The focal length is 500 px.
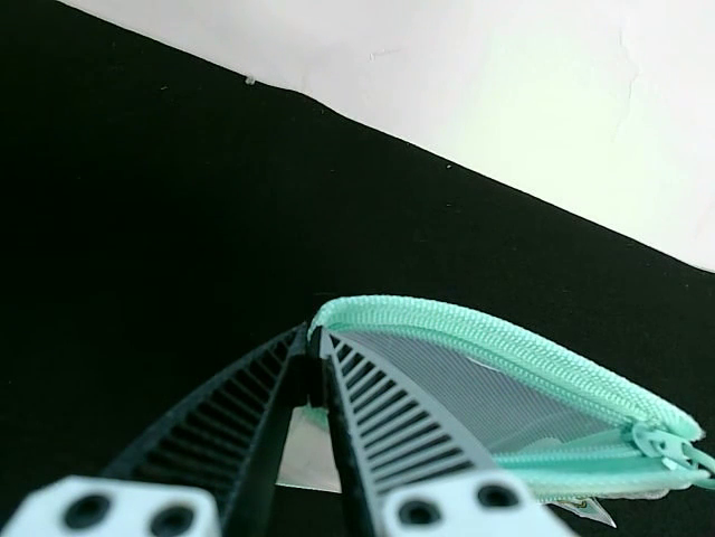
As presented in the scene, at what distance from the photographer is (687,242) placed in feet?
0.847

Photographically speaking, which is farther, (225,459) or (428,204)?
(428,204)

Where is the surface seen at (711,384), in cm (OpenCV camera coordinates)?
(17.5, 5.8, 24.8)

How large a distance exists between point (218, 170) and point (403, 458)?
17.7 centimetres

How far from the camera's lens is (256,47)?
0.244 m

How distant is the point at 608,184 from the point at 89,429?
0.874ft

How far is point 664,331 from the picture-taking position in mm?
249

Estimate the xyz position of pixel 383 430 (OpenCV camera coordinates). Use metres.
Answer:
(0.005, 0.031, 0.096)

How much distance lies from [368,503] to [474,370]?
93 millimetres

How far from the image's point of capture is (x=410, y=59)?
254 mm

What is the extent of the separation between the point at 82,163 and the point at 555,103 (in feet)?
0.755

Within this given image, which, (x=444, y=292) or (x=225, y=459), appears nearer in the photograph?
(x=225, y=459)

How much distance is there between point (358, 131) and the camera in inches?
9.59

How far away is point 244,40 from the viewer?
244 millimetres

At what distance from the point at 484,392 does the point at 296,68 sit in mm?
173

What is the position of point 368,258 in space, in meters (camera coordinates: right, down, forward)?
(0.006, -0.004, 0.234)

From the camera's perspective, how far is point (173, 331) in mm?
219

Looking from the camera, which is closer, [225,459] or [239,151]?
[225,459]

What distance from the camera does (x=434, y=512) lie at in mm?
74

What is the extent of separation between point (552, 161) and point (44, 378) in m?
0.253

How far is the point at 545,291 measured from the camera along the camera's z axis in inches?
9.60
